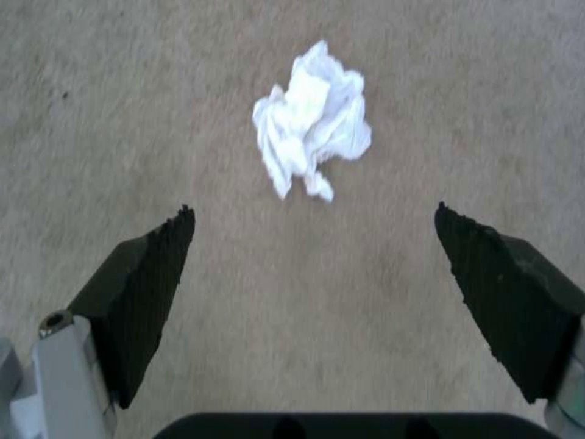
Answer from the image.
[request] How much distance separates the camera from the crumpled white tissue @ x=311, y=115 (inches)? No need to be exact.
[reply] 11 inches
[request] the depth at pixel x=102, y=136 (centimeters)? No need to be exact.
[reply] 31 centimeters
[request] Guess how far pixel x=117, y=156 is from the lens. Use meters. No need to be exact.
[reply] 0.31 meters
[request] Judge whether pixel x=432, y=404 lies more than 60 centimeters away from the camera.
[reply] No
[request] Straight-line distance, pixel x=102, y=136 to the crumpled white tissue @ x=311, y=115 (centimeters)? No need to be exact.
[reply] 22 centimeters
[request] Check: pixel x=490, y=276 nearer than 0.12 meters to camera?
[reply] Yes
